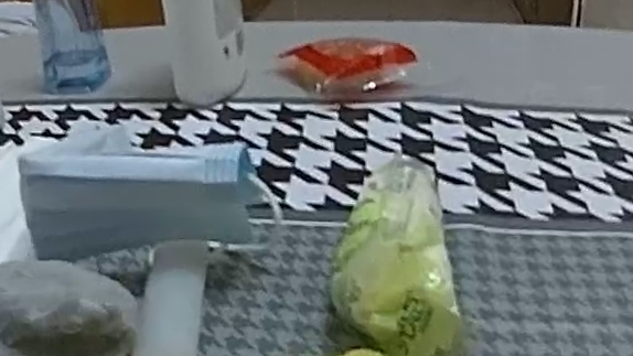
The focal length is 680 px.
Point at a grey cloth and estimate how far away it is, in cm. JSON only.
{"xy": [6, 320], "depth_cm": 21.8}
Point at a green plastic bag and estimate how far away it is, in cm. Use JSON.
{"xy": [397, 276], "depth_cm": 21.1}
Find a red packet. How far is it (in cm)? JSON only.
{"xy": [347, 66], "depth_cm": 39.4}
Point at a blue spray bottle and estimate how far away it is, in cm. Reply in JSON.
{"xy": [66, 28], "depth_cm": 44.4}
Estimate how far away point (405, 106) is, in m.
0.388
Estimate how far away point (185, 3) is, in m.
0.382
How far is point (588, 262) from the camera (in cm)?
25.0
